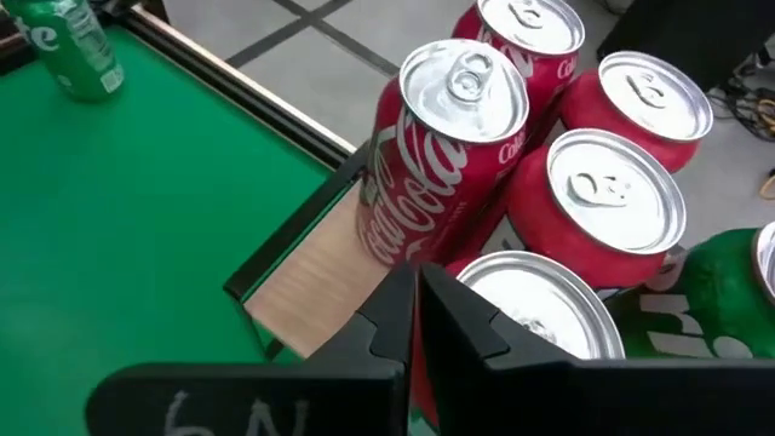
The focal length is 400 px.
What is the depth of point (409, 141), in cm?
14.8
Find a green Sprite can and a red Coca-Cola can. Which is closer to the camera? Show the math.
Green Sprite can: at (57, 23), depth ~ 35.7 cm
Red Coca-Cola can: at (530, 28), depth ~ 18.1 cm
Comparison: 18.1 < 35.7
Closer to the camera: red Coca-Cola can
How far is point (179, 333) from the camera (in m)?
0.337
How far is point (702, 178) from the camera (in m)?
1.749
